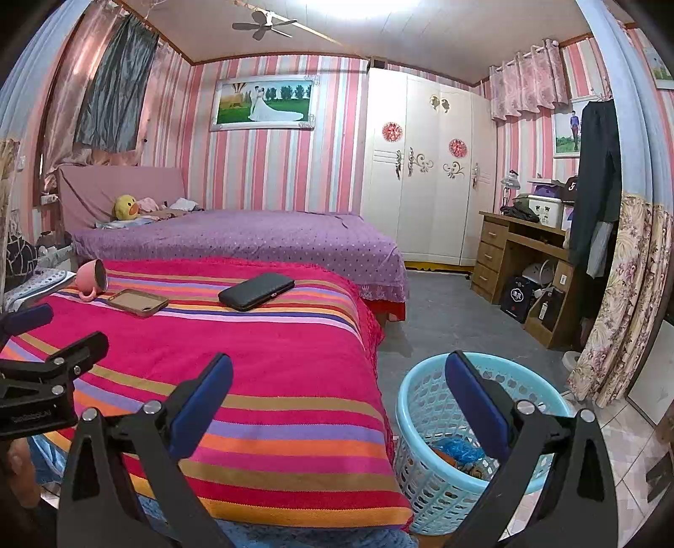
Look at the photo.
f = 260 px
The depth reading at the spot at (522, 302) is 1.6 m.
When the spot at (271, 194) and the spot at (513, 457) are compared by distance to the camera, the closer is the spot at (513, 457).
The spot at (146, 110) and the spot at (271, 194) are 1.8 m apart.
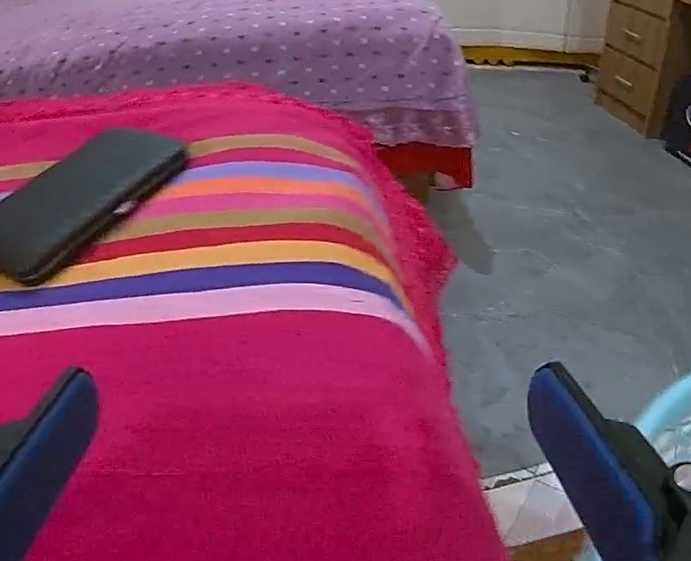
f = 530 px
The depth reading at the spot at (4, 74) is 0.8 m.
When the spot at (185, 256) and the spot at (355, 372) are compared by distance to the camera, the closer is the spot at (355, 372).
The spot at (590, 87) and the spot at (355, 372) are 2.5 m apart.
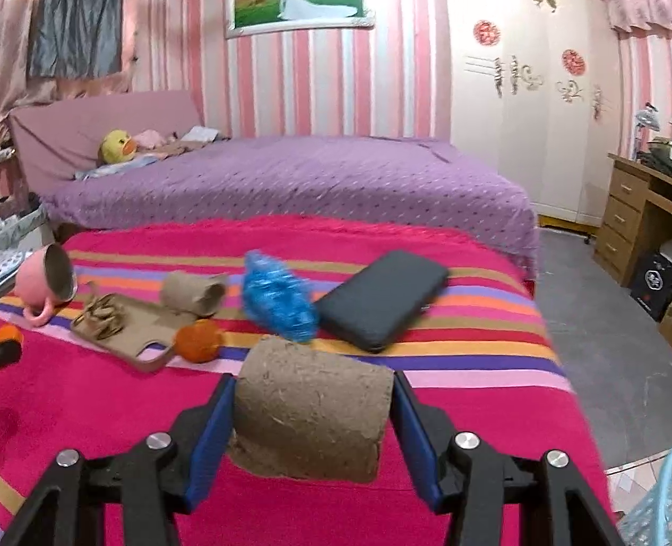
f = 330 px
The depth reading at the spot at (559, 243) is 1.9 m.
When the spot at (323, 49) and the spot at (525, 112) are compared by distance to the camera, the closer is the spot at (525, 112).
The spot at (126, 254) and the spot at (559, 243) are 2.4 m apart.
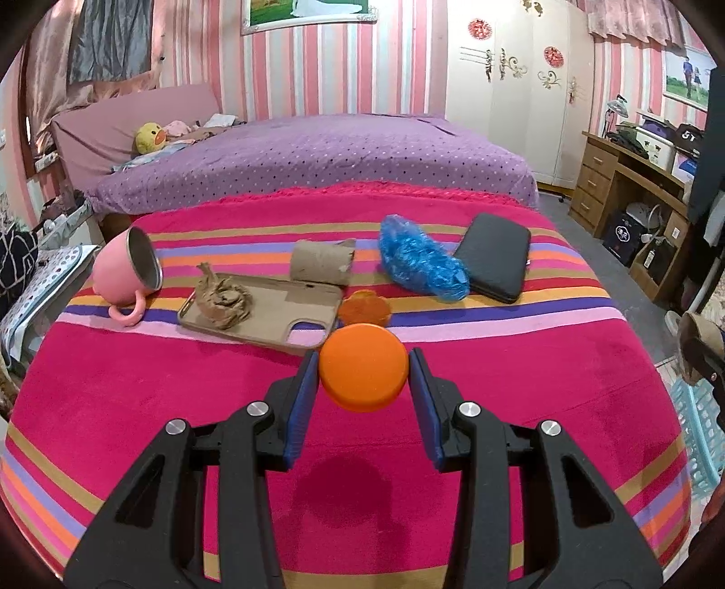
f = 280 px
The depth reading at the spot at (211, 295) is 0.2 m.
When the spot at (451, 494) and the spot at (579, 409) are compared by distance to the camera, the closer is the spot at (451, 494).
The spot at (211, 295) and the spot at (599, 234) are 2.3 m apart.
